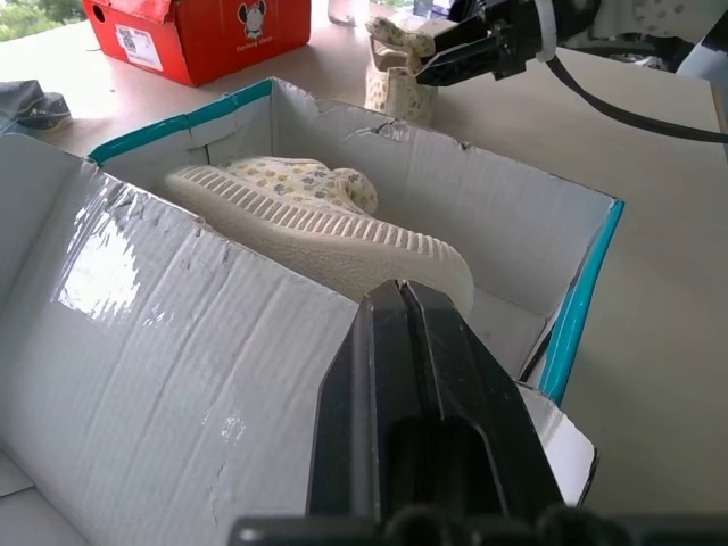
Which is the more faraway one, the surface at (x=563, y=265) or the surface at (x=294, y=46)?
the surface at (x=294, y=46)

Estimate the true distance between the surface at (x=395, y=284) and the surface at (x=44, y=258).
approx. 16.2 centimeters

Quick one: depth of the surface at (x=44, y=258)?
approx. 18.4 centimeters

quick q: the surface at (x=271, y=397) under 30 centimeters from the cam? True or false?
true

is the surface at (x=306, y=324) behind the surface at (x=395, y=284) depth-wise
True or false?
true

I'd like the distance from the camera to the surface at (x=494, y=99).
approx. 47.9 centimeters

Estimate how far the surface at (x=294, y=46) lies from the surface at (x=271, y=397) in the physical scene.
approx. 52.0 centimeters

